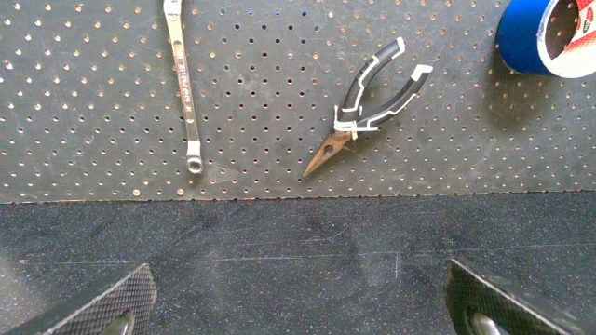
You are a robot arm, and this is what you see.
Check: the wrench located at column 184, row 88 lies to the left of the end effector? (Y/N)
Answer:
Y.
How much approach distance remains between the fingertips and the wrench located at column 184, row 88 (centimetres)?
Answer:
About 22.4 centimetres along the axis.
